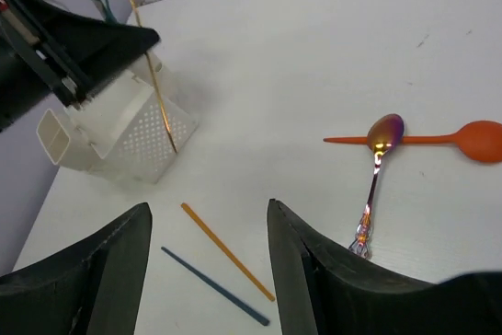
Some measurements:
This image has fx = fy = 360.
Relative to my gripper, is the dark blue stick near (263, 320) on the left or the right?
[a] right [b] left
a
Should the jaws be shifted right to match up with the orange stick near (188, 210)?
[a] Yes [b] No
b
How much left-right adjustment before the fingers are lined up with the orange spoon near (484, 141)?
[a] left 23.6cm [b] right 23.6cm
b
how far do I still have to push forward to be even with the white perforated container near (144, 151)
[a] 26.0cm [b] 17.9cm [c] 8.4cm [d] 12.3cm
a
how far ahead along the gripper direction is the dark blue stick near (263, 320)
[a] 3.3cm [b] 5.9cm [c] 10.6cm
a
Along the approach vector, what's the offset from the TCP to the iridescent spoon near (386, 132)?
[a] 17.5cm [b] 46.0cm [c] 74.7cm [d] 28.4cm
a
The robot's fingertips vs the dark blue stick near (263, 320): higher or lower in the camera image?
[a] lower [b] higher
b
